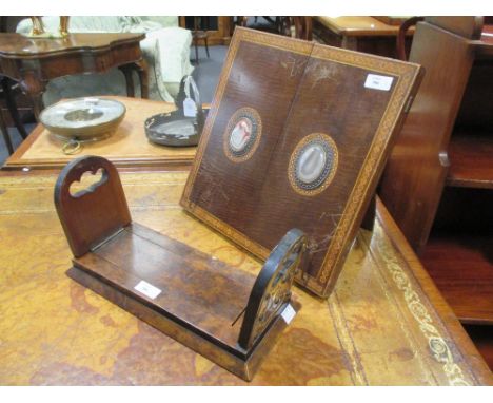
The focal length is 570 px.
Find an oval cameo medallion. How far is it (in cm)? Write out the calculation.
Location: (313, 164)
Edges: (302, 193), (324, 134)
Size in pixels = √((324 − 302)² + (193 − 134)²) = 63 px
Real size ≈ 8.7 cm
Depth = focal length × real size / size in pixels = 570 × 8.7 / 63 = 78.7 cm
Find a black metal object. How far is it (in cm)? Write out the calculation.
Location: (272, 287)
Edges: (243, 347), (299, 230)
Size in pixels = √((299 − 243)² + (347 − 230)²) = 130 px
Real size ≈ 15.1 cm
Depth = focal length × real size / size in pixels = 570 × 15.1 / 130 = 66.2 cm
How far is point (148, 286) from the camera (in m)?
0.76
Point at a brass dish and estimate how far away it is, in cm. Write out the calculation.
Location: (83, 118)
Edges: (41, 122), (124, 115)
Size in pixels = √((124 − 41)² + (122 − 115)²) = 83 px
Real size ≈ 17.5 cm
Depth = focal length × real size / size in pixels = 570 × 17.5 / 83 = 120.2 cm
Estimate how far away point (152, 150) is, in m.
1.16
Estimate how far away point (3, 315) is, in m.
0.75
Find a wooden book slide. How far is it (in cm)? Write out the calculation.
Location: (175, 274)
Edges: (55, 203), (276, 336)
Size in pixels = √((276 − 55)² + (336 − 203)²) = 258 px
Real size ≈ 34.4 cm
Depth = focal length × real size / size in pixels = 570 × 34.4 / 258 = 76.0 cm
